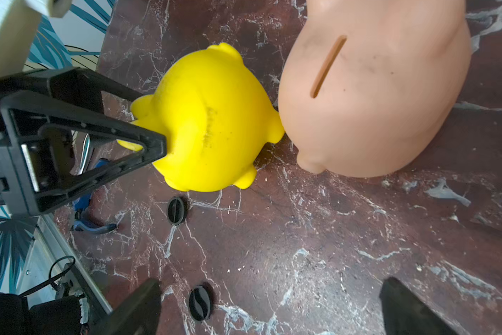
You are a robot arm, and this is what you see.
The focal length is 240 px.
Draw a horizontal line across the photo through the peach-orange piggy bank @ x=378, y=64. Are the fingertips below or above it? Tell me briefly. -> The fingertips appear below the peach-orange piggy bank @ x=378, y=64 in the photo.
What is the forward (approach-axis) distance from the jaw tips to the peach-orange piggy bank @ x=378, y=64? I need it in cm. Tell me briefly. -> Around 5.6 cm to go.
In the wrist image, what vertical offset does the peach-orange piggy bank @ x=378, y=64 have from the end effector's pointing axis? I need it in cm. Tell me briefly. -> Approximately 7.3 cm up.
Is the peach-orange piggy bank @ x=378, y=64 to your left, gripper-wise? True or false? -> false
